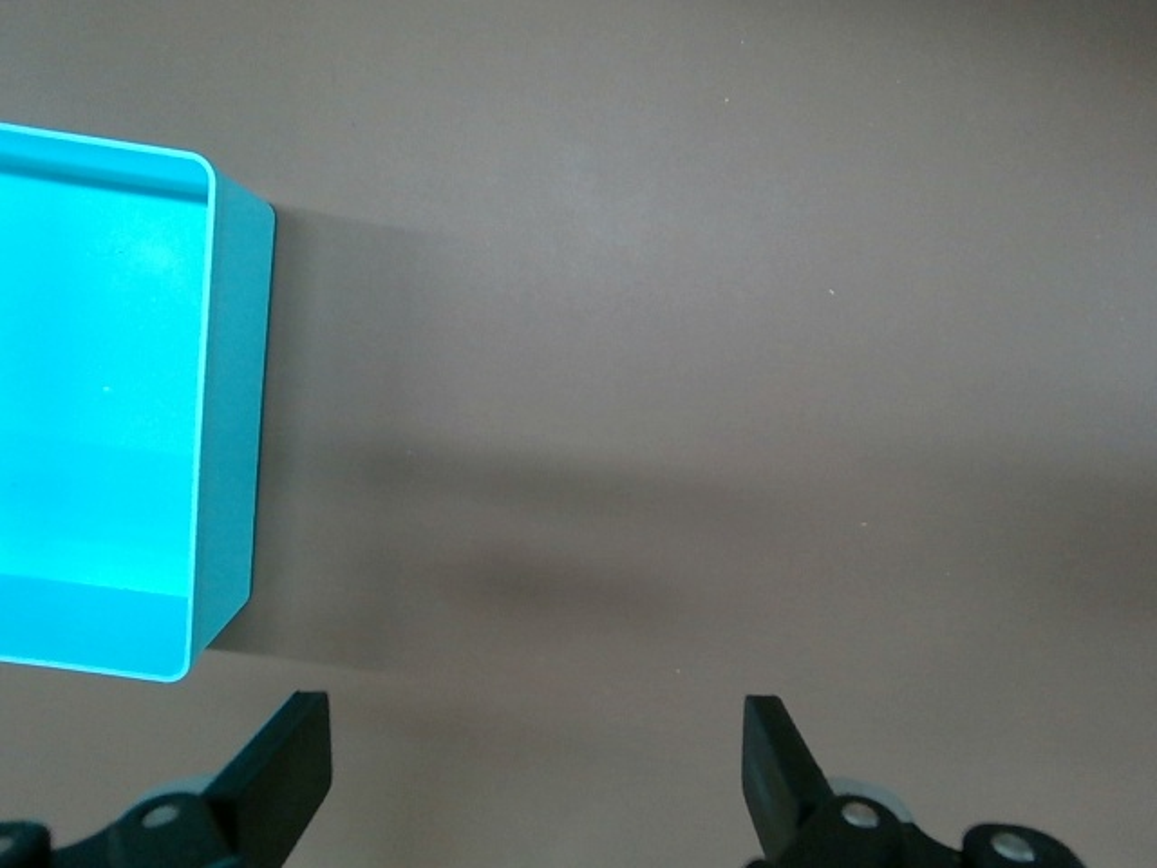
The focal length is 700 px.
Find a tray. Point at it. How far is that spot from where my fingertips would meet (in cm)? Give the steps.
Where the fingertips would meet: pixel (540, 706), depth ≈ 16.4 cm
Tray: pixel (225, 396), depth ≈ 44.7 cm
Ahead = object depth - fingertip depth = 44.7 - 16.4 = 28.3 cm
Right of the fingertips ≈ -22.0 cm
Down from the fingertips ≈ -9.1 cm
Straight-line distance = sqrt(ahead^2 + right^2 + down^2) = sqrt(28.3^2 + (-22.0)^2 + (-9.1)^2) = 37.0 cm
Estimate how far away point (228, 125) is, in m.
0.481
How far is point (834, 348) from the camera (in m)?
0.507
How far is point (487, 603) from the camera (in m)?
0.540
